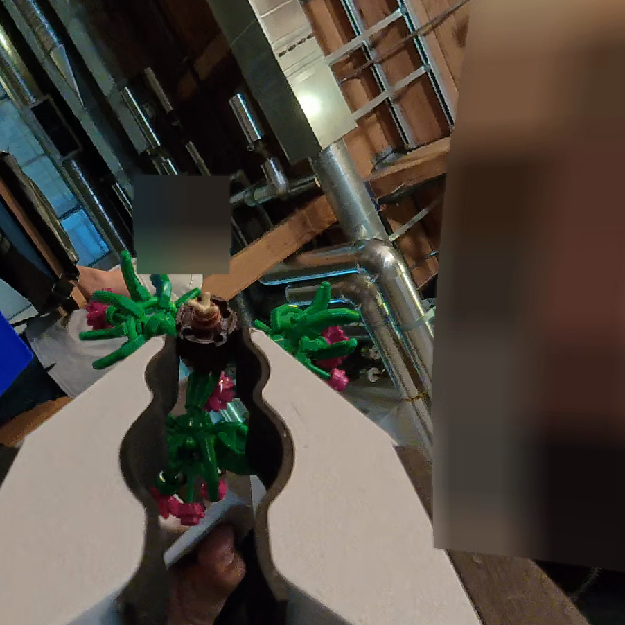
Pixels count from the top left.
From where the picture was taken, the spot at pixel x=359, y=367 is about 4.17 m away.
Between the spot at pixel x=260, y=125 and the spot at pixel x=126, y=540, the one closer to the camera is the spot at pixel x=126, y=540.
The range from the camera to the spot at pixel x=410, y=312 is 2.95 m.
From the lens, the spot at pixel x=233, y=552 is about 0.22 m away.
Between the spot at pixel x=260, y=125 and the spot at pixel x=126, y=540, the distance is 3.33 m.
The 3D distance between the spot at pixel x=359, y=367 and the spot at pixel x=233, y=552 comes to 3.98 m.
